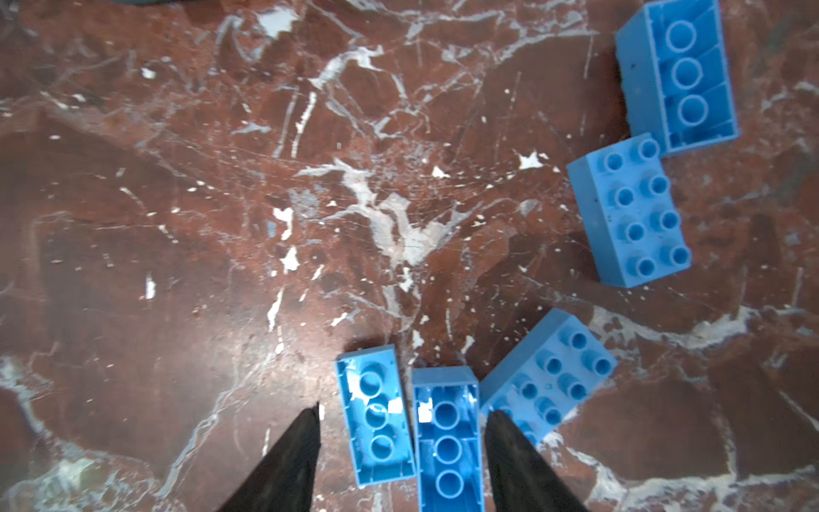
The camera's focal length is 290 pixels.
To push the blue neighbour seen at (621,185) off the nearer of the photo's left and right edges, which side of it do I poke, left or right?

Left.

Facing the lens head-on, would the blue neighbour be off to your left or right?

Left.

